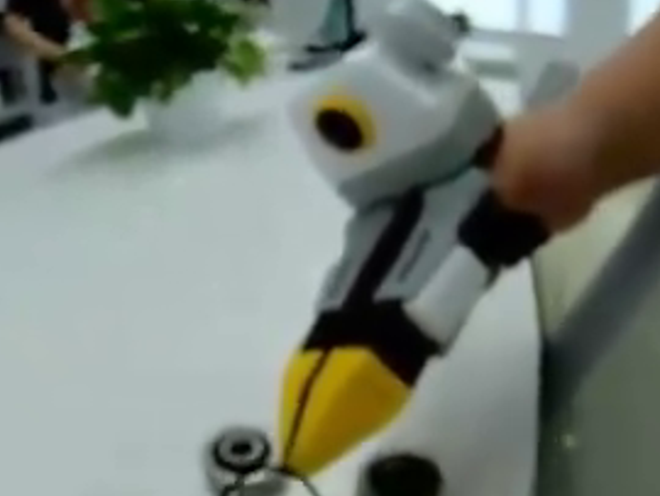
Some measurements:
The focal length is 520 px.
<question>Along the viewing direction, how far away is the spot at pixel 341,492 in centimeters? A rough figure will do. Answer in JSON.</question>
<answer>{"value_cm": 24}</answer>
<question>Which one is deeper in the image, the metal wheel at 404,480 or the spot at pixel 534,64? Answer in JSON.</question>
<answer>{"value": "spot at pixel 534,64"}</answer>
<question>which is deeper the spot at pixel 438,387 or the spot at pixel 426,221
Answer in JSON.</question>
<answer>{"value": "spot at pixel 438,387"}</answer>
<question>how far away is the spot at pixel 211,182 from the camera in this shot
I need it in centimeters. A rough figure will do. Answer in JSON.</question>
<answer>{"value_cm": 69}</answer>
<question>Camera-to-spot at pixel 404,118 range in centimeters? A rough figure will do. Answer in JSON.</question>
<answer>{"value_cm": 20}</answer>
